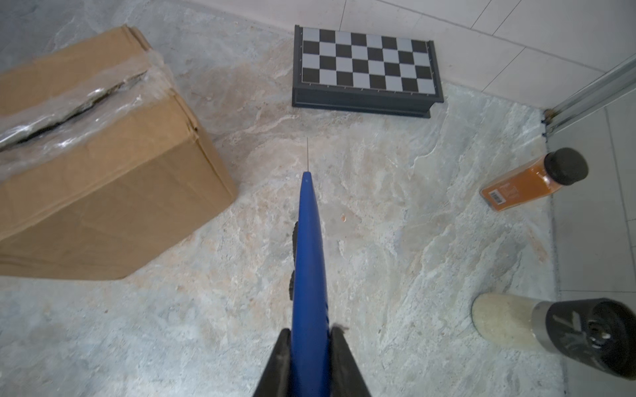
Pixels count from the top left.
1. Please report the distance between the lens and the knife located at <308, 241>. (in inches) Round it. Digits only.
4
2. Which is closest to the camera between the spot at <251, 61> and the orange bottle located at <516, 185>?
orange bottle located at <516, 185>
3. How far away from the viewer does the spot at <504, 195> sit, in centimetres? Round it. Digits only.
33
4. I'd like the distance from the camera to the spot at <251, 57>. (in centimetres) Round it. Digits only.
40
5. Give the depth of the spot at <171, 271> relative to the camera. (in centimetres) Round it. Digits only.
30
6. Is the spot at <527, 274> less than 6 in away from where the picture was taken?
nope
